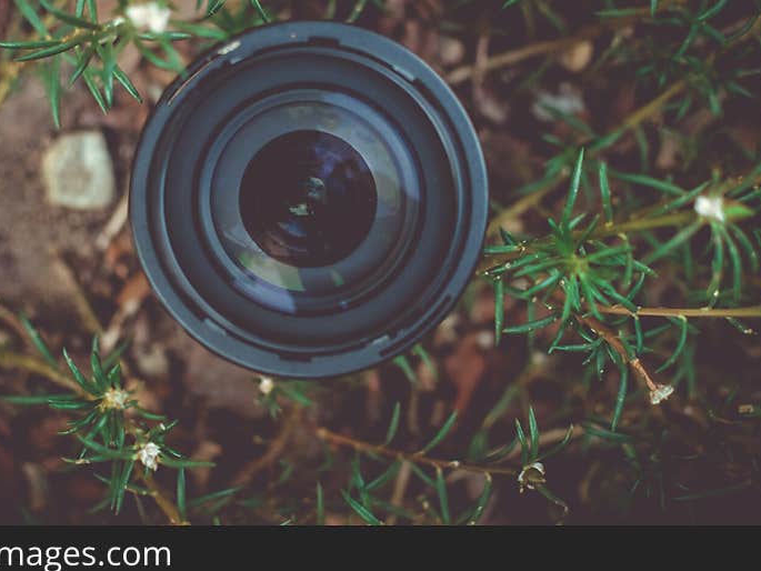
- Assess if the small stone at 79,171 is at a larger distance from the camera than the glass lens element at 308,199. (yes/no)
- Yes.
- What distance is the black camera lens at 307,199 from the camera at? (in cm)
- It's about 21.4 centimeters away.
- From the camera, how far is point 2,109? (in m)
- Somewhere near 0.266 meters.
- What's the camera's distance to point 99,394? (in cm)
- Roughly 20.5 centimeters.
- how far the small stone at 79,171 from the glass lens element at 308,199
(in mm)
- Best guess: 78 millimeters.
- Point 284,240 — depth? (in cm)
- Point 284,240 sits about 21.5 centimeters away.
